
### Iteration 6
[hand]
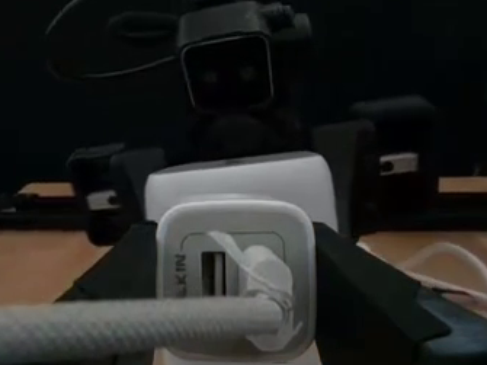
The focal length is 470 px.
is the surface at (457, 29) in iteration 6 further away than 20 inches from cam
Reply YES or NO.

YES


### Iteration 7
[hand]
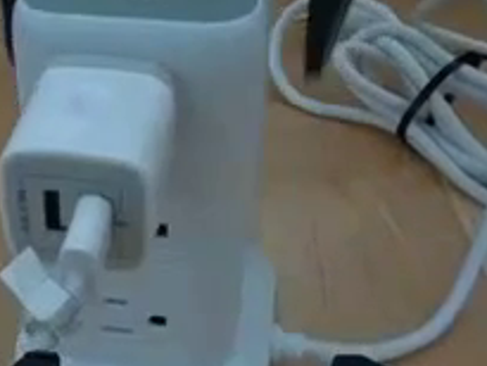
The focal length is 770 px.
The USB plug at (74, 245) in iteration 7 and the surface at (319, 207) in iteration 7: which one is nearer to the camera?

USB plug at (74, 245) in iteration 7

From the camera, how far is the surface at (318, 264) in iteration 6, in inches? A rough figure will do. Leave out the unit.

4

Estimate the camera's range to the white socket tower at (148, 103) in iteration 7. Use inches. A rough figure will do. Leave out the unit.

6

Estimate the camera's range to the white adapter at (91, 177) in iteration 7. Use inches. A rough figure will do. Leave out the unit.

6

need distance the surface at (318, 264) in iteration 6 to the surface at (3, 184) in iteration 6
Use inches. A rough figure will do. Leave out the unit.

51

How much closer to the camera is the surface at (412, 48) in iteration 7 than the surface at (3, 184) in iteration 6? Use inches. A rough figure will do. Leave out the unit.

31

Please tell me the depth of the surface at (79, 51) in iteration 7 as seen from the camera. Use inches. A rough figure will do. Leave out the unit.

7

